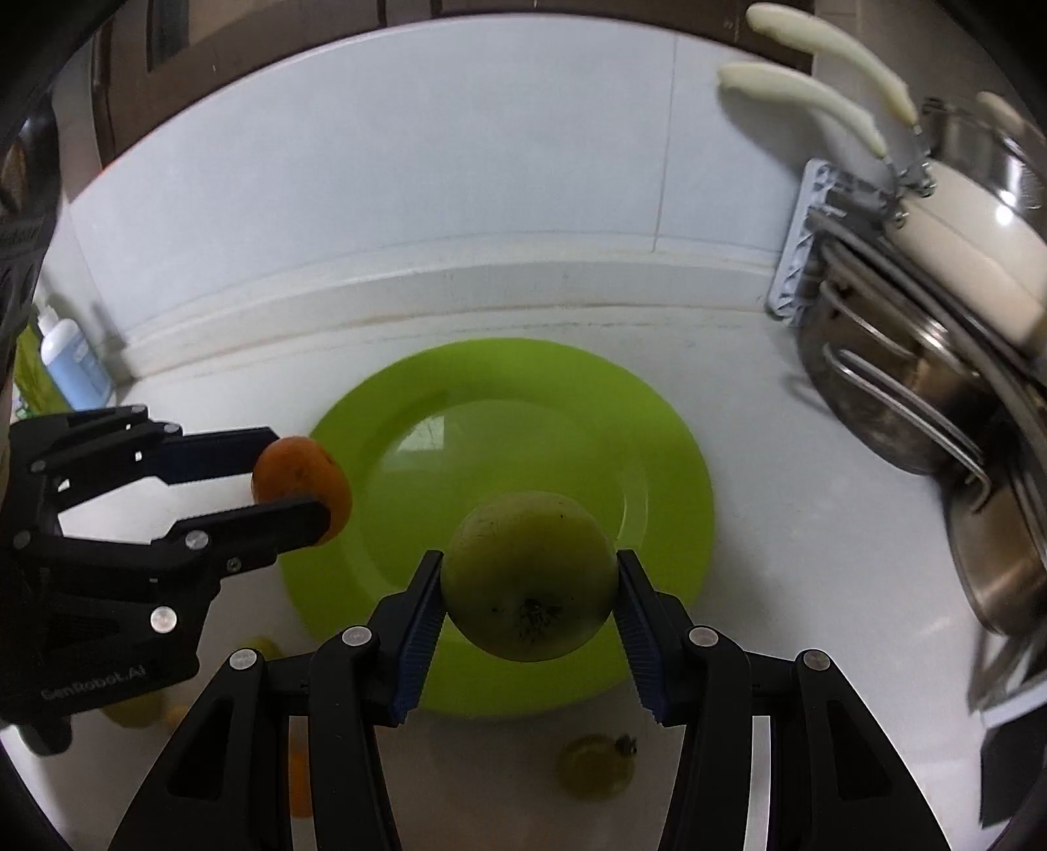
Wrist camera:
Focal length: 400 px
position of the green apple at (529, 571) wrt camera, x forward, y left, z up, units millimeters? (92, 0, -29)
